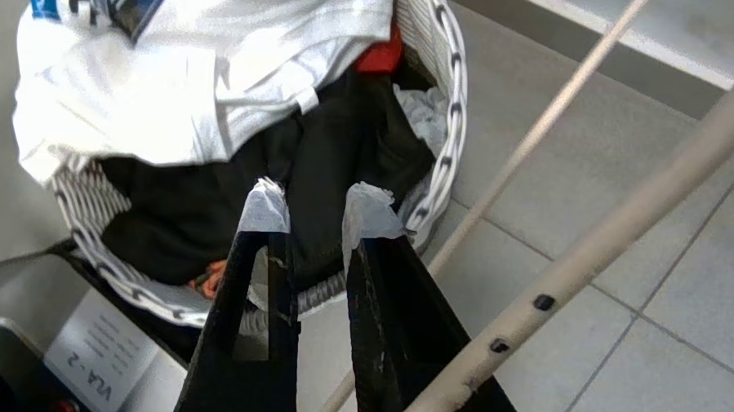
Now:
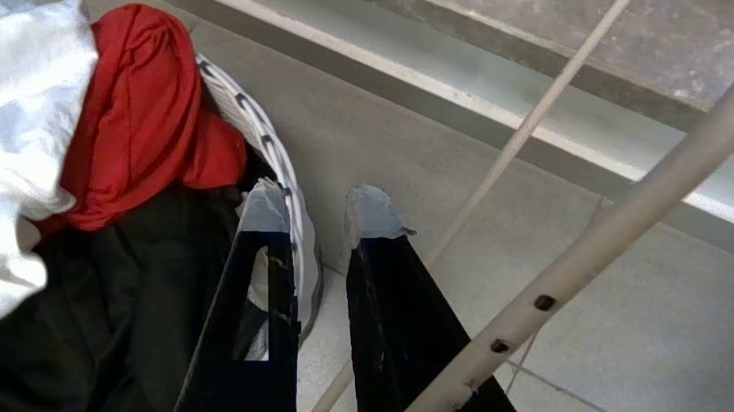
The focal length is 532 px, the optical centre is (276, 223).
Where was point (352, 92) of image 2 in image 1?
[490, 28]
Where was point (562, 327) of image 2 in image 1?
[693, 280]
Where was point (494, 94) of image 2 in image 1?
[652, 24]
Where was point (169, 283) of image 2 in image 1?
[331, 138]
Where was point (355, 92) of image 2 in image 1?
[494, 28]
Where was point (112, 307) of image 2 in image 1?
[272, 162]
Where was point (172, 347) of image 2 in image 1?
[329, 194]
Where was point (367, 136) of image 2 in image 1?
[502, 72]
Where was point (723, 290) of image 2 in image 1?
out of view
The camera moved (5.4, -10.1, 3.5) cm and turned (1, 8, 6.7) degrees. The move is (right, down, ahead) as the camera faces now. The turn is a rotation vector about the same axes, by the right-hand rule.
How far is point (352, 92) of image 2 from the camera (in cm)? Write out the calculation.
Same point in image 1: (490, 28)
Lens distortion: small
With the camera's turn undone = (490, 28) rotated by (-1, -8, -6.7) degrees = (385, 28)
Shift in y = 28 − 92 = -64 px
Pixels from centre = 28 − 223 = -195 px
Depth = (focal length × move down − pixels from centre × move ahead) / shift = (532 × (-10.1) − (-195) × 3.5) / (-64) = (-5373.2 − (-682.5)) / (-64) = -4690.7 / (-64) = 73.3 cm
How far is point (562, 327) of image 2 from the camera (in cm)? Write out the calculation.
Same point in image 1: (693, 280)
Lens distortion: small
With the camera's turn undone = (693, 280) rotated by (-1, -8, -6.7) degrees = (589, 243)
Shift in y = 243 − 327 = -84 px
Pixels from centre = 243 − 223 = 20 px
Depth = (focal length × move down − pixels from centre × move ahead) / shift = (532 × (-10.1) − 20 × 3.5) / (-84) = (-5373.2 − 70) / (-84) = -5443.2 / (-84) = 64.8 cm
